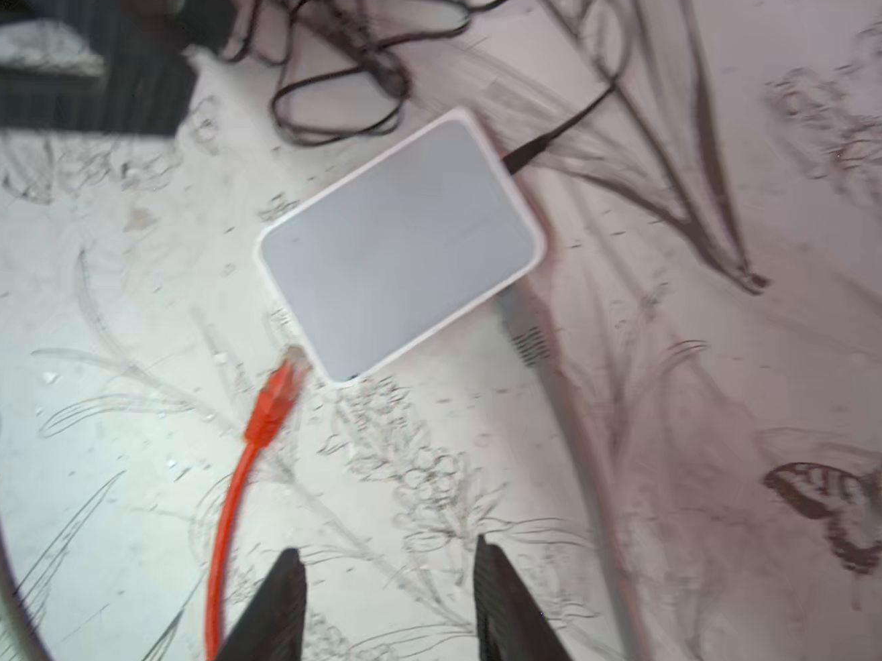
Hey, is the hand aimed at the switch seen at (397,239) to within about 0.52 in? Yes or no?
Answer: no
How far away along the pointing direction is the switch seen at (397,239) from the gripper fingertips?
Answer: 4.5 in
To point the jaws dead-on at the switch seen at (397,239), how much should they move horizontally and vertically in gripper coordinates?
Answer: 0.2 in right, then 1.2 in up
